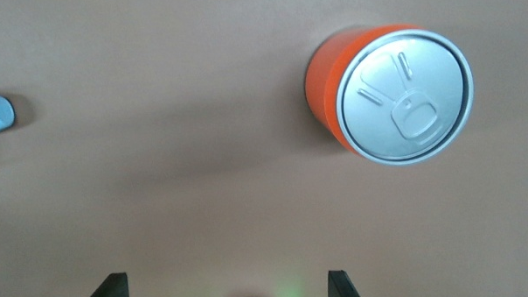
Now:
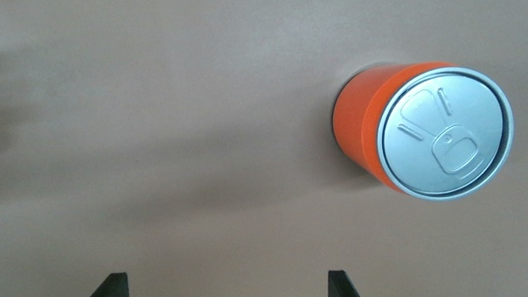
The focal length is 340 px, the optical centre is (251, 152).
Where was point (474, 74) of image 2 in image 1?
[435, 37]
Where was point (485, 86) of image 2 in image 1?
[446, 49]
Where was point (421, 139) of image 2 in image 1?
[381, 104]
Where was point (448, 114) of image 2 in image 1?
[408, 78]
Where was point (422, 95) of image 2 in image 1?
[383, 60]
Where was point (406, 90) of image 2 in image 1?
[366, 54]
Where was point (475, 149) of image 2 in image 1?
[435, 114]
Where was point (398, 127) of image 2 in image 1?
[358, 92]
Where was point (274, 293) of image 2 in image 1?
[249, 253]
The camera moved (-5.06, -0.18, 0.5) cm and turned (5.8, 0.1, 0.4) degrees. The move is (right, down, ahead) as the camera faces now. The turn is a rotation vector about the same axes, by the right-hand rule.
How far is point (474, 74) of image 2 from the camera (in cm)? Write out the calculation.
Match in image 1: (435, 37)
Lens distortion: small
Without the rotation = (435, 37) rotated by (-5.8, -0.1, -0.4) degrees = (428, 73)
Shift in x = 428 - 474 = -46 px
Pixels from centre = 428 - 251 = 177 px
Depth = (focal length * move right - pixels from centre * move ahead) / shift = (340 * (-5.06) - 177 * 0.5) / (-46) = (-1720.4 - 88.5) / (-46) = -1808.9 / (-46) = 39.3 cm
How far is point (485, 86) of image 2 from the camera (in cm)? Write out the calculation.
Match in image 1: (446, 49)
Lens distortion: small
Without the rotation = (446, 49) rotated by (-5.8, -0.1, -0.4) degrees = (440, 84)
Shift in x = 440 - 485 = -45 px
Pixels from centre = 440 - 251 = 189 px
Depth = (focal length * move right - pixels from centre * move ahead) / shift = (340 * (-5.06) - 189 * 0.5) / (-45) = (-1720.4 - 94.5) / (-45) = -1814.9 / (-45) = 40.3 cm
